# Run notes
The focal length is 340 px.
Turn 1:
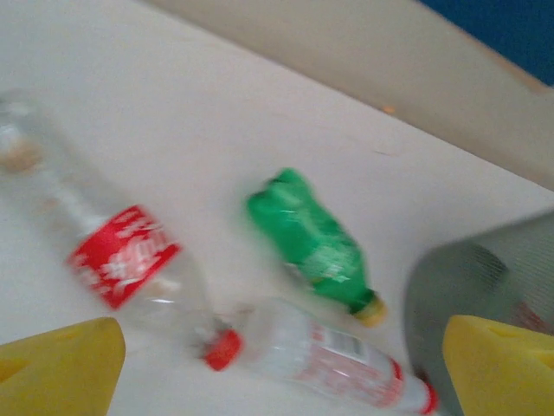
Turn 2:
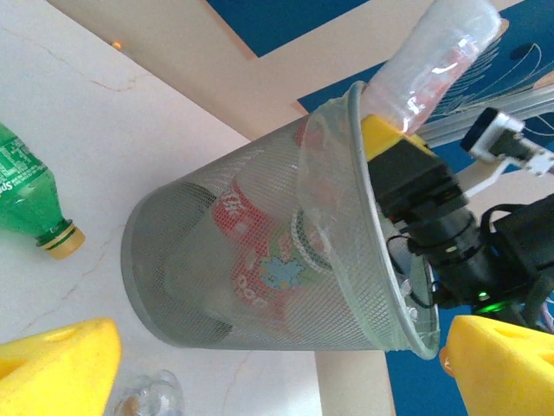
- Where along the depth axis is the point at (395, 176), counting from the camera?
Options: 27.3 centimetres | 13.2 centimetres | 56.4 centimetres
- 27.3 centimetres
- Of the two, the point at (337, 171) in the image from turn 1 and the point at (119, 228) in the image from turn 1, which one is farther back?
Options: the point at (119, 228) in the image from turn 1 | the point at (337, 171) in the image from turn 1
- the point at (337, 171) in the image from turn 1
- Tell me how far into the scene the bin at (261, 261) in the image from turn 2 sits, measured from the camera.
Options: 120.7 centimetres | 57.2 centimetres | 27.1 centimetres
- 27.1 centimetres
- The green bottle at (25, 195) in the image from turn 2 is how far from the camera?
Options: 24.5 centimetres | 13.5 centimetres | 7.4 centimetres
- 24.5 centimetres
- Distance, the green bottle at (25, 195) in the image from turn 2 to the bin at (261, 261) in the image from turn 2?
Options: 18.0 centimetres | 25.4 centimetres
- 18.0 centimetres
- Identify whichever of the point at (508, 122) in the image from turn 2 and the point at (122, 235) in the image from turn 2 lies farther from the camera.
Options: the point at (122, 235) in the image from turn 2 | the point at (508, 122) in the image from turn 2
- the point at (122, 235) in the image from turn 2
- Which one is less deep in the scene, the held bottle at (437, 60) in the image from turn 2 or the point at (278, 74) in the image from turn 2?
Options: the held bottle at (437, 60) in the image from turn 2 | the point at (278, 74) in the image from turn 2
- the held bottle at (437, 60) in the image from turn 2
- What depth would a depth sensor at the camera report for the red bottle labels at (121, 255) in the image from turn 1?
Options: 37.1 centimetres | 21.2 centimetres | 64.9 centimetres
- 21.2 centimetres
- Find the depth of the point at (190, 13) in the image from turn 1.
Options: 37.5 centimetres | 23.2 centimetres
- 37.5 centimetres
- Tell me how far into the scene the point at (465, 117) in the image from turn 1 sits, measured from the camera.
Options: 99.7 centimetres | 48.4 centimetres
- 48.4 centimetres
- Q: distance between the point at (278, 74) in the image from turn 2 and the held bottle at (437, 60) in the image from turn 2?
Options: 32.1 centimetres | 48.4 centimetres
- 32.1 centimetres
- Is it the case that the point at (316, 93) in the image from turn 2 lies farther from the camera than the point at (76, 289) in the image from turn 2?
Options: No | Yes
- Yes
